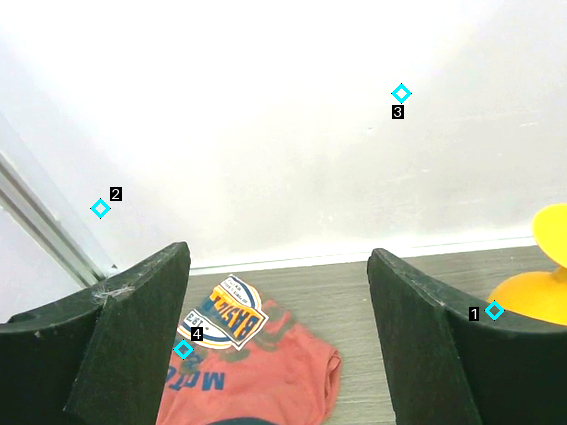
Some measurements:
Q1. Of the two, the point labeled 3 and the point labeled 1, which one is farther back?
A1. Of the point labeled 3 and the point labeled 1, the one with the larger depth is the point labeled 3.

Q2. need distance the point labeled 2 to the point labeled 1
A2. As the crow flies, the point labeled 2 to the point labeled 1 is 22.0 in.

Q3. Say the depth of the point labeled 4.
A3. In this image, the depth of the point labeled 4 is roughly 20.3 in.

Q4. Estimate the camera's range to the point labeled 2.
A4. The point labeled 2 sits 21.2 in from the camera.

